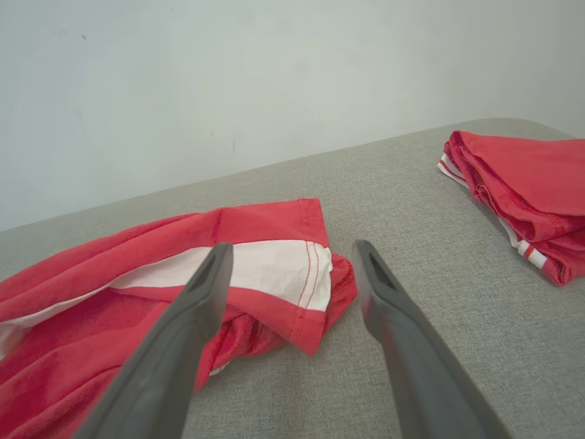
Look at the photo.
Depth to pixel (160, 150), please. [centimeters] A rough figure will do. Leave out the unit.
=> 64
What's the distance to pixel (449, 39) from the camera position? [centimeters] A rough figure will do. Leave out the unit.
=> 54
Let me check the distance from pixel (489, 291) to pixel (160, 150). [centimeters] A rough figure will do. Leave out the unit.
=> 64
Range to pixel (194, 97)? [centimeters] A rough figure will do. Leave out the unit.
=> 59
